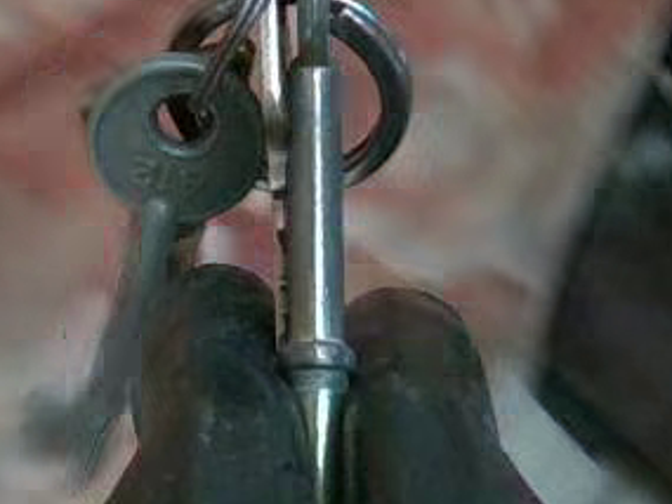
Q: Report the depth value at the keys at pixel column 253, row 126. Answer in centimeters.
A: approx. 10.7 cm
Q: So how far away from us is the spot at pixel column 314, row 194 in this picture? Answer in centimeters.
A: approx. 9.2 cm
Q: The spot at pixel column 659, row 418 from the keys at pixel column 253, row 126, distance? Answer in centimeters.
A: approx. 97.0 cm
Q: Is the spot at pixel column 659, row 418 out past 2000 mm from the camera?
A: no
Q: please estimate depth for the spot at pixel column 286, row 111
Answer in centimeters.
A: approx. 10.0 cm
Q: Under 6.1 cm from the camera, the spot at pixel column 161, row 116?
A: no
